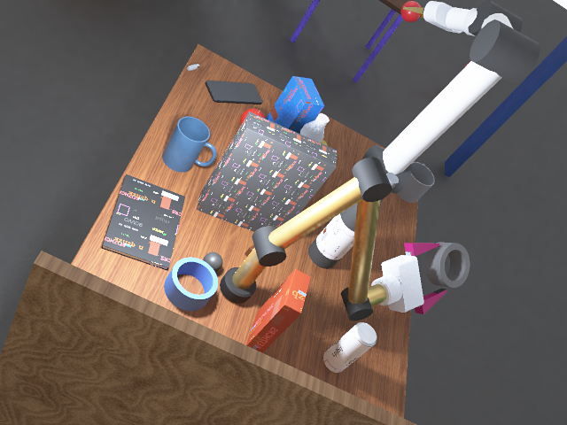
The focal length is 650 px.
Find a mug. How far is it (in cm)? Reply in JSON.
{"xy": [187, 149], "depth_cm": 144.8}
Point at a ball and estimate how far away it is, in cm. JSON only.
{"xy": [410, 14], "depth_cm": 179.3}
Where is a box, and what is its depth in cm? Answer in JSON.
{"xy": [279, 311], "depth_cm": 119.9}
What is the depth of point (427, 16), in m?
1.69
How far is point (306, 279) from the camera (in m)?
1.24
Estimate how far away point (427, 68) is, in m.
3.81
